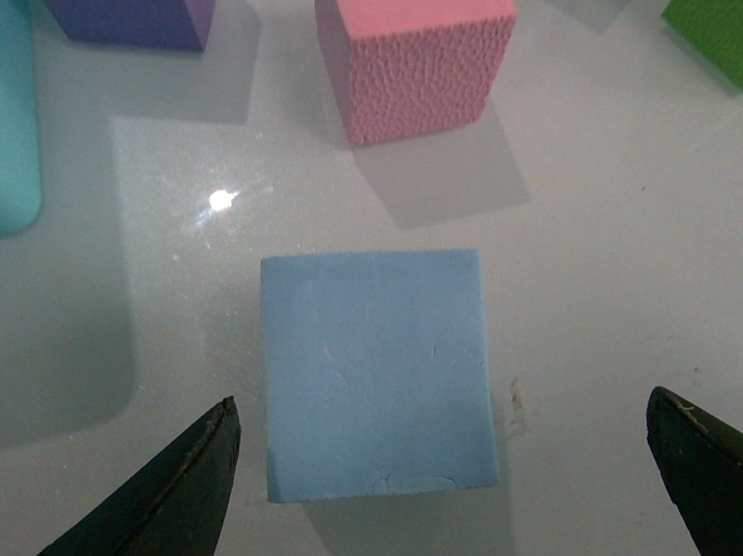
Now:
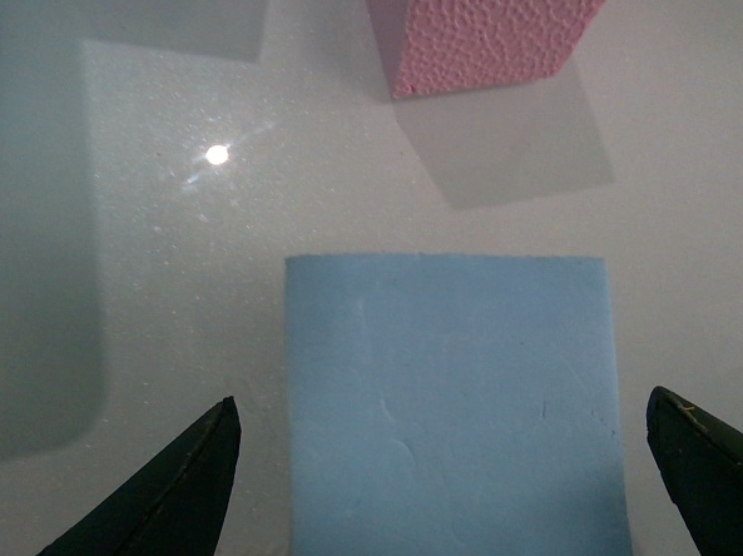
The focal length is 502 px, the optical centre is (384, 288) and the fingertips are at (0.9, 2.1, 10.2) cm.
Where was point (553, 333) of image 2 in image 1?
[441, 300]
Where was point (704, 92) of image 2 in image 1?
[600, 126]
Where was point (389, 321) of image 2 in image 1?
[329, 296]
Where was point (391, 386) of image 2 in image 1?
[331, 338]
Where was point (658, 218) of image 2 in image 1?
[564, 227]
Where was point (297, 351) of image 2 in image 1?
[270, 319]
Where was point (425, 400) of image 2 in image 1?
[354, 346]
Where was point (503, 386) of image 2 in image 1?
[406, 335]
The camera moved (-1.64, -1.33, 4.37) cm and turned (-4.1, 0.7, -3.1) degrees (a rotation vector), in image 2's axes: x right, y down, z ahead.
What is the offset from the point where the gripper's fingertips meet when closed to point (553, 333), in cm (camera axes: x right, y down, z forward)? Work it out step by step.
Same point in image 1: (441, 300)
Lens distortion: small
Corrected for the turn = (441, 300) rotated by (4.1, -0.7, 3.1) degrees = (435, 267)
Parallax in x = 435 − 553 = -118 px
Pixels from centre = 435 − 384 = 51 px
Depth = (focal length × move right − pixels from centre × move ahead) / parallax = (502 × (-1.64) − 51 × 4.37) / (-118) = (-823.28 − 222.87) / (-118) = -1046.15 / (-118) = 8.9 cm
Right of the camera = (x − centre x) × depth / focal length = (553 − 384) × 8.9 / 502 = 3.0 cm
Down from the camera = (y − centre y) × depth / focal length = (333 − 288) × 8.9 / 502 = 0.8 cm
From the fingertips = (right, down, depth) − fingertips = (3.0, 0.8, 8.9) − (0.9, 2.1, 10.2) = (2.1, -1.3, -1.3) cm
Between the fingers? no
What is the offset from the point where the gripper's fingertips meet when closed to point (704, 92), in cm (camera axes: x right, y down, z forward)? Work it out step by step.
Same point in image 1: (600, 126)
Lens distortion: small
Corrected for the turn = (600, 126) rotated by (4.1, -0.7, 3.1) degrees = (608, 98)
Parallax in x = 608 − 704 = -96 px
Pixels from centre = 608 − 384 = 224 px
Depth = (focal length × move right − pixels from centre × move ahead) / parallax = (502 × (-1.64) − 224 × 4.37) / (-96) = (-823.28 − 978.88) / (-96) = -1802.16 / (-96) = 18.8 cm
Right of the camera ≈ 12.2 cm
Down from the camera ≈ -7.4 cm
From the fingertips = (right, down, depth) − fingertips = (12.2, -7.4, 18.8) − (0.9, 2.1, 10.2) = (11.3, -9.5, 8.6) cm
Between the fingers? no
